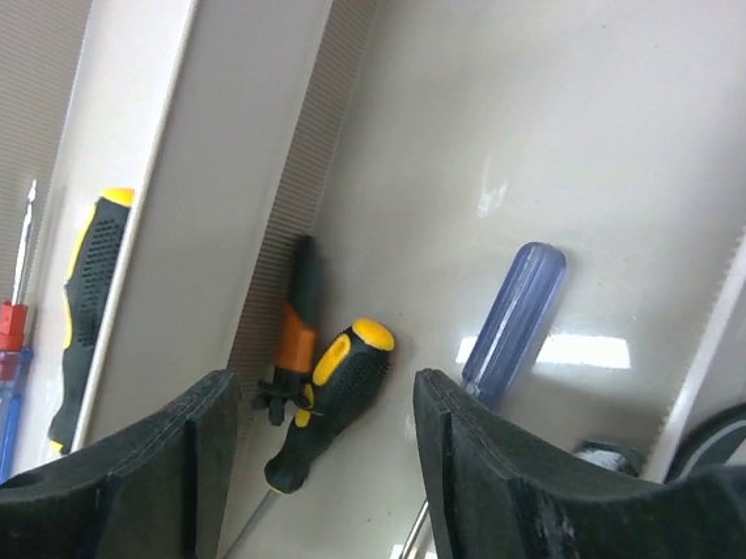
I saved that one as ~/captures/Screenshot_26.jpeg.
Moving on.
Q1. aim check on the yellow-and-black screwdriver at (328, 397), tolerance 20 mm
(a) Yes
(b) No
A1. (b)

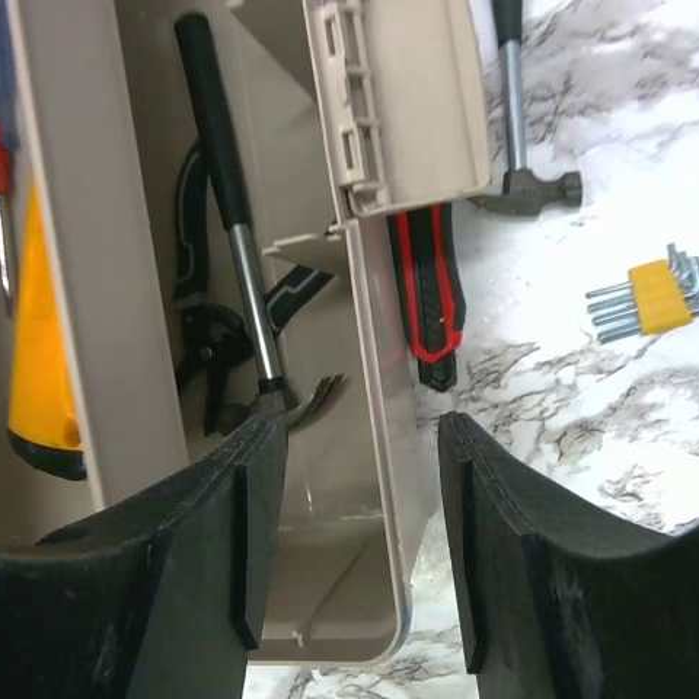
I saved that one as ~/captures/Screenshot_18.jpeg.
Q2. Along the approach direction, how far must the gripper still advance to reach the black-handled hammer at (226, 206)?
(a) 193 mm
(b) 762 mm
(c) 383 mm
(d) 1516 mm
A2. (a)

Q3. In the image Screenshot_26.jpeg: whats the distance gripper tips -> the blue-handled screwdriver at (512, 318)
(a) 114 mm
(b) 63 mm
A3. (b)

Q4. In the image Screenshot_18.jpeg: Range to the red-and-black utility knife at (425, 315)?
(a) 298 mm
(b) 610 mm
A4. (a)

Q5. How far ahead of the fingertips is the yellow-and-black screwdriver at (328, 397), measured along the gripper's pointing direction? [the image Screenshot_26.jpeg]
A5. 18 mm

